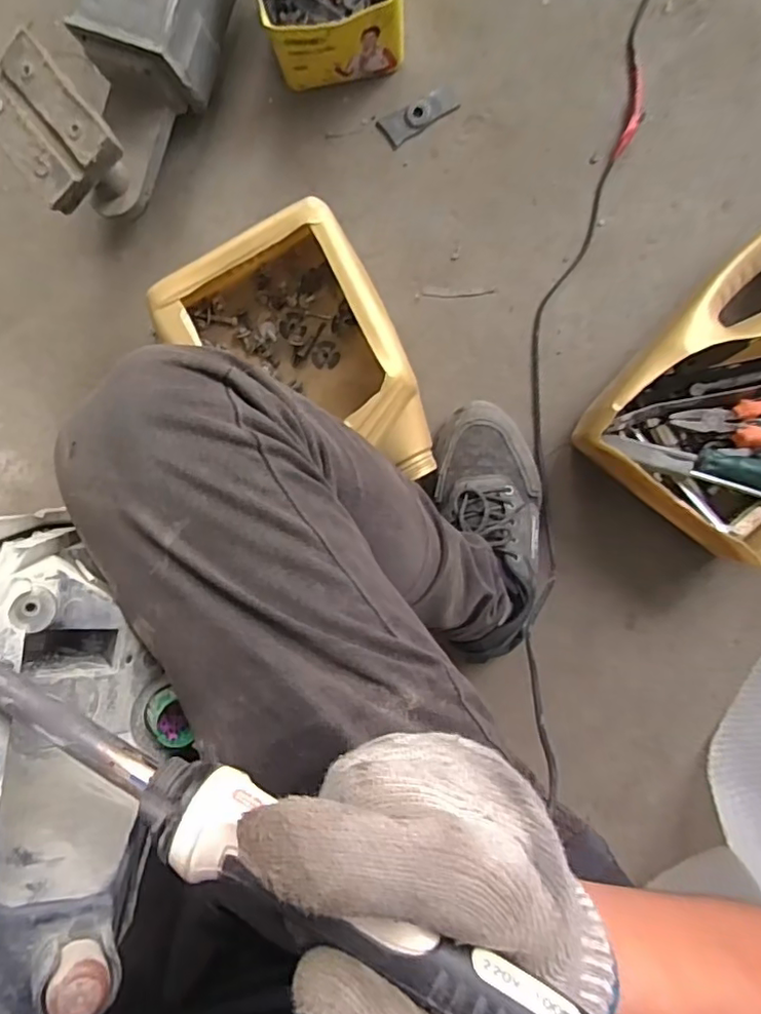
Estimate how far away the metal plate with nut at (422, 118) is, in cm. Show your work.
Edge pixels: (383, 136), (450, 92)
Actual size ≈ 8.4 cm
Size in pixels = √((450 − 383)² + (136 − 92)²) = 80 px
Focal length ≈ 590 px
Distance = focal length × actual size ÷ size in pixels = 590 × 8.4 ÷ 80 = 62.0 cm
